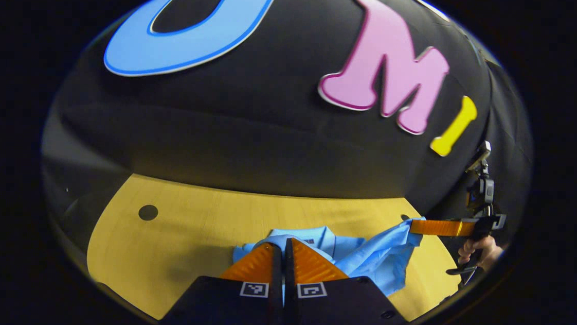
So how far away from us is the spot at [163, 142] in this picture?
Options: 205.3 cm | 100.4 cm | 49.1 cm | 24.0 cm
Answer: 24.0 cm
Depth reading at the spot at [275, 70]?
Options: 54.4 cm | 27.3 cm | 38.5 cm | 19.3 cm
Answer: 19.3 cm
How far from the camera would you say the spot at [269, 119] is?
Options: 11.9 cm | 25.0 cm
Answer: 25.0 cm
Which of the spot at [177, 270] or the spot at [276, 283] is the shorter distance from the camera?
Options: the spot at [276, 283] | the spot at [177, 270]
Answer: the spot at [276, 283]
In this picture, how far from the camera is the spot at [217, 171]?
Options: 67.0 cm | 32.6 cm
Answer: 32.6 cm
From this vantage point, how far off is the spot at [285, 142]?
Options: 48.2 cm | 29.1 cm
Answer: 29.1 cm
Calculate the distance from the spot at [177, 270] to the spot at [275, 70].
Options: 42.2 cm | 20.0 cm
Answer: 42.2 cm
